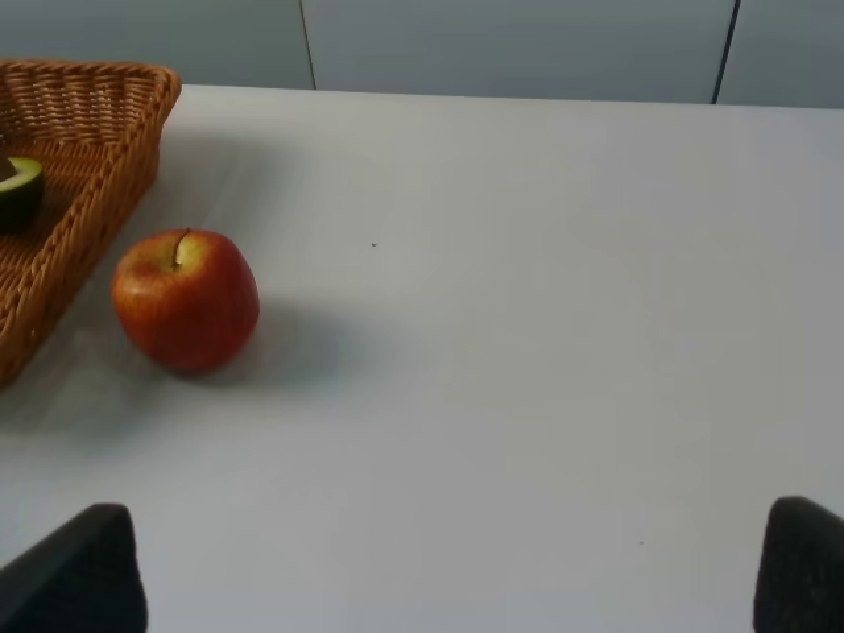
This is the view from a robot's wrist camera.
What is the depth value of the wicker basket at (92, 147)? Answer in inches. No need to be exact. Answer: 24 inches.
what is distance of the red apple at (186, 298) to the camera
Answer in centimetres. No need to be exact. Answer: 43 centimetres.
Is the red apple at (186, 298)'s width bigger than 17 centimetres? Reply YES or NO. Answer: NO.
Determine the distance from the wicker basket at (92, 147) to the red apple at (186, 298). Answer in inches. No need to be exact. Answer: 10 inches.
